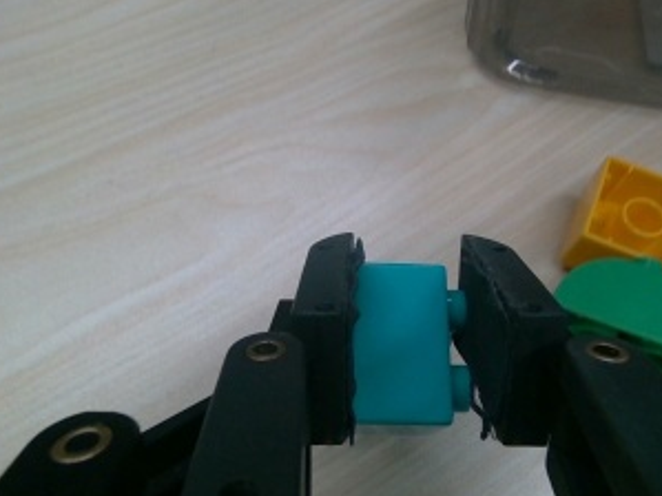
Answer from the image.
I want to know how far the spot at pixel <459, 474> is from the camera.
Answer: 0.125 metres
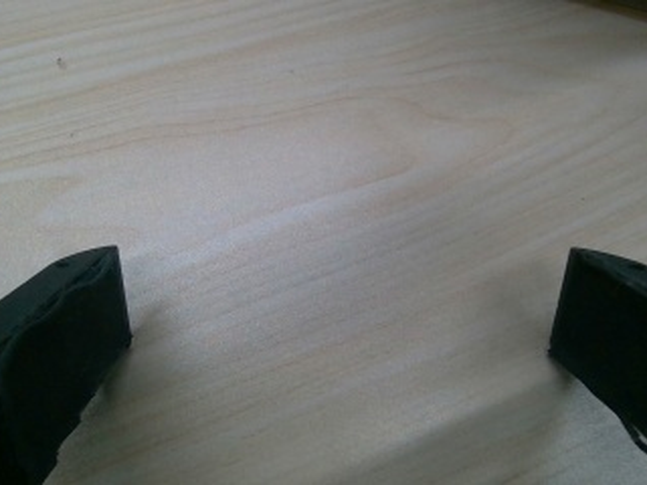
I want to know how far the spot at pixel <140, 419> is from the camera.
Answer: 0.087 metres
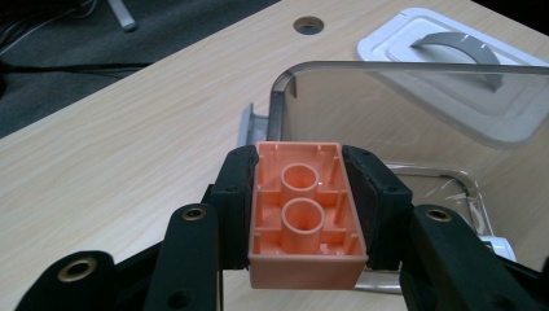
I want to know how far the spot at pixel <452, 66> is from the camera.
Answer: 0.216 metres
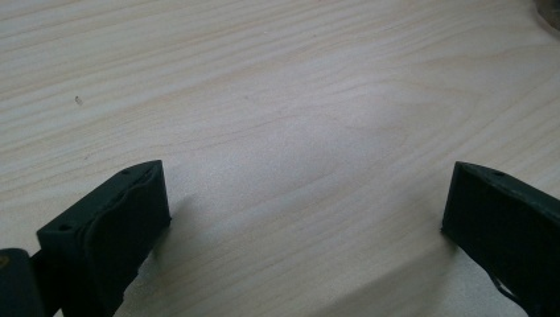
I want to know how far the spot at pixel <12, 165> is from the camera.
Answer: 0.107 metres
